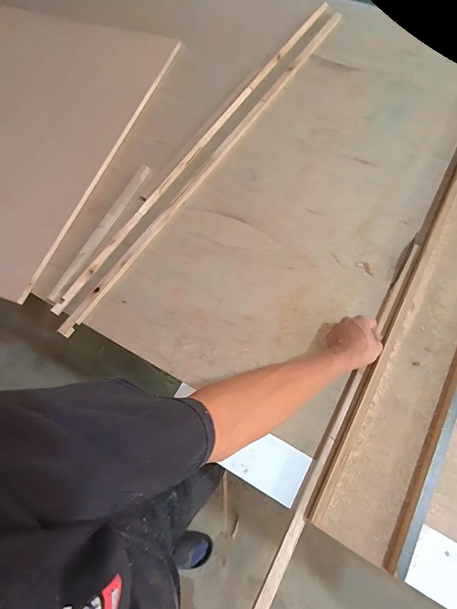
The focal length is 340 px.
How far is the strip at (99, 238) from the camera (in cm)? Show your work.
Edges: (147, 165), (50, 301)
Actual size ≈ 35.4 cm
Apparent size = √((147 - 50)² + (301 - 165)²) = 167 px
Depth = focal length × actual size / apparent size = 340 × 35.4 / 167 = 72.1 cm
